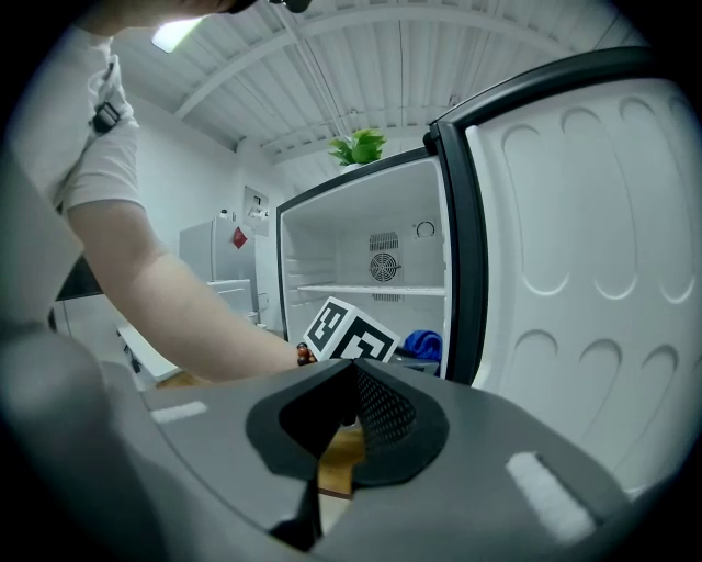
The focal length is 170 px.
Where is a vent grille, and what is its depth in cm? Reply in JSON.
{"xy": [386, 240], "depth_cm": 46.3}
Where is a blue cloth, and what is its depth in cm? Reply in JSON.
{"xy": [422, 344], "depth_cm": 24.0}
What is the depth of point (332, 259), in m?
0.549
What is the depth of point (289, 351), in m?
0.172
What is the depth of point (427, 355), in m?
0.230
